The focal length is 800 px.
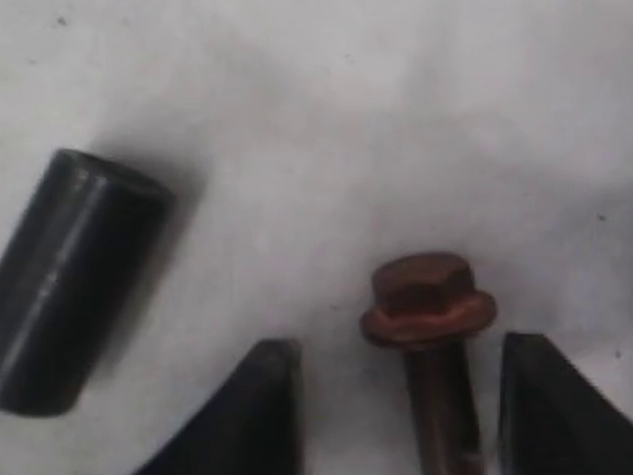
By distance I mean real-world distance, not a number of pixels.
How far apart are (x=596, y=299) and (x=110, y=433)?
0.255 ft

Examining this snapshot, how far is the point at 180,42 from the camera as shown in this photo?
117mm

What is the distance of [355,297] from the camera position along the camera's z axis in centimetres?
12.5

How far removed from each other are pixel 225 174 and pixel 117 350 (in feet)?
0.10

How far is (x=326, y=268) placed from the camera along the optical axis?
124 mm

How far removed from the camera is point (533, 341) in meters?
0.11

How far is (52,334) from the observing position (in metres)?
0.11

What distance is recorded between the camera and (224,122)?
118 millimetres

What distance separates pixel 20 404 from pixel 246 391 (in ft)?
0.10

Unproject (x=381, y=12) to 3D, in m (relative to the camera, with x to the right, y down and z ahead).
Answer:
(0.010, -0.034, 0.119)

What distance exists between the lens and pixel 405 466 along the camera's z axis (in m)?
0.13

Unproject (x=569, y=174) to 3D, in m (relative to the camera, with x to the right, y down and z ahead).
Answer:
(0.041, -0.010, 0.127)

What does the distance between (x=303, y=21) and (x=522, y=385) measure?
61 millimetres

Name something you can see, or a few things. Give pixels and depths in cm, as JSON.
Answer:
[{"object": "loose sleeve", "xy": [57, 282], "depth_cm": 10.9}, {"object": "bolt", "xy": [429, 300], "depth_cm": 11.5}]

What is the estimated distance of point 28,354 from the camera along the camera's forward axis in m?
0.11
